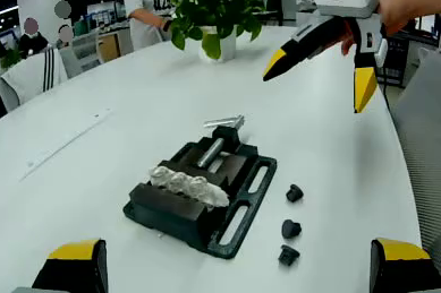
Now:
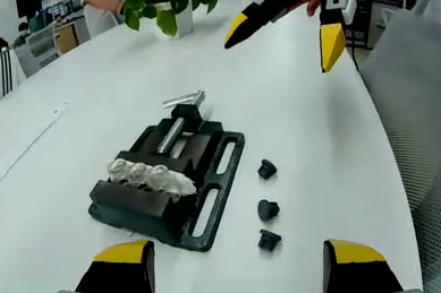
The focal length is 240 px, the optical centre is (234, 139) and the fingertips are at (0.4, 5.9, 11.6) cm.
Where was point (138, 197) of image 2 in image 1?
[176, 202]
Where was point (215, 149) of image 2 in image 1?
[249, 171]
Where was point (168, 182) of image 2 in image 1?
[205, 193]
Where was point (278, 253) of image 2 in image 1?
[295, 267]
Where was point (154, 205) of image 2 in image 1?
[190, 211]
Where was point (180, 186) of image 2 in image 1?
[215, 197]
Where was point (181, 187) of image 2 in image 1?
[216, 199]
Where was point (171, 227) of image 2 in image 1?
[201, 234]
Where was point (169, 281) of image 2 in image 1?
[195, 282]
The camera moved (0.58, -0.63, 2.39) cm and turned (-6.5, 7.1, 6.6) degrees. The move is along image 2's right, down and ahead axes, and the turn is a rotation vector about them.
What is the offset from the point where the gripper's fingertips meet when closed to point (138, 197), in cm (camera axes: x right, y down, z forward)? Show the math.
Match in image 1: (176, 202)
Lens distortion: too large to triangulate
Estimated depth ≈ 17.5 cm
Right of the camera ≈ -7.6 cm
Down from the camera ≈ 4.6 cm
From the fingertips = (right, down, depth) - fingertips = (-7.6, 4.6, 17.5) - (0.4, 5.9, 11.6) = (-8.0, -1.3, 5.9) cm
Would closing now pinch that exact spot? no
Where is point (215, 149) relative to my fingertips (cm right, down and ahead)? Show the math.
Match in image 1: (249, 171)
Lens distortion: small
With the camera's turn undone = (249, 171) rotated by (6.5, -7.1, -6.6) degrees = (221, 143)
Shift in x = 221 - 215 = 6 px, too small to triangulate
Estimated depth ≈ 26.6 cm
Right of the camera = (x - centre x) * depth / focal length = (215 - 234) * 26.6 / 240 = -2.1 cm
Down from the camera = (y - centre y) * depth / focal length = (149 - 139) * 26.6 / 240 = 1.1 cm
From the fingertips = (right, down, depth) - fingertips = (-2.1, 1.1, 26.6) - (0.4, 5.9, 11.6) = (-2.5, -4.8, 15.0) cm
Would closing now pinch that exact spot? no
